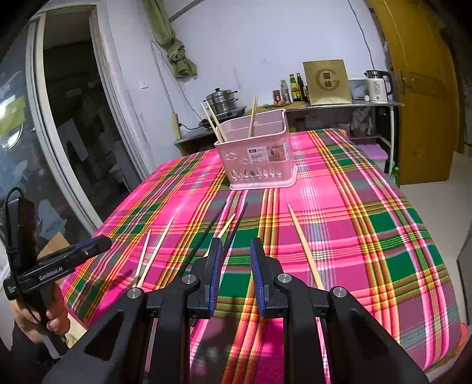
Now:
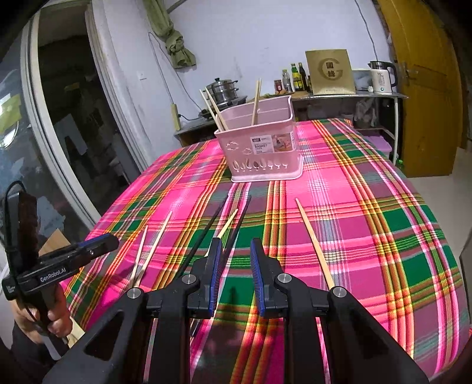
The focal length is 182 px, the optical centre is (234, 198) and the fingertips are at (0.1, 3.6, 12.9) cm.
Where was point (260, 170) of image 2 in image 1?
[256, 179]
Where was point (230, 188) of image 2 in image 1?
[229, 195]
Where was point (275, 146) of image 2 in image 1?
[270, 156]
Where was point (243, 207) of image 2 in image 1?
[239, 212]
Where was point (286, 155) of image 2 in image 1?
[280, 165]
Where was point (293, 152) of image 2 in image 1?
[286, 162]
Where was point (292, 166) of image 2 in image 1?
[286, 175]
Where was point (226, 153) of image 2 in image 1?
[225, 163]
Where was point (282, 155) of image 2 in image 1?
[276, 165]
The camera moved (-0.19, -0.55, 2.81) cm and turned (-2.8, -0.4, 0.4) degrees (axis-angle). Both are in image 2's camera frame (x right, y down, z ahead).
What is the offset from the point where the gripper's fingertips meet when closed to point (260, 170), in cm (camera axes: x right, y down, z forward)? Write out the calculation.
In image 1: (256, 179)
Lens distortion: small
With the camera's turn undone = (256, 179) rotated by (2.8, 0.4, -0.4) degrees = (257, 170)
Shift in x = 257 − 260 = -3 px, too small to triangulate
Depth ≈ 33.9 cm
Right of the camera = (x − centre x) × depth / focal length = (260 − 234) × 33.9 / 182 = 4.8 cm
Down from the camera = (y − centre y) × depth / focal length = (170 − 198) × 33.9 / 182 = -5.2 cm
From the fingertips = (right, down, depth) − fingertips = (4.8, -5.2, 33.9) − (0.1, 3.6, 12.9) = (4.7, -8.8, 21.0) cm
Between the fingers? no
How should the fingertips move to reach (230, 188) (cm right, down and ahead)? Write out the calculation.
In image 1: (229, 195)
Lens distortion: small
With the camera's turn undone = (229, 195) rotated by (2.8, 0.4, -0.4) degrees = (230, 186)
Shift in y = 186 − 188 = -2 px, too small to triangulate
Depth ≈ 35.5 cm
Right of the camera = (x − centre x) × depth / focal length = (230 − 234) × 35.5 / 182 = -0.8 cm
Down from the camera = (y − centre y) × depth / focal length = (188 − 198) × 35.5 / 182 = -2.0 cm
From the fingertips = (right, down, depth) − fingertips = (-0.8, -2.0, 35.5) − (0.1, 3.6, 12.9) = (-0.9, -5.6, 22.6) cm
Between the fingers? no
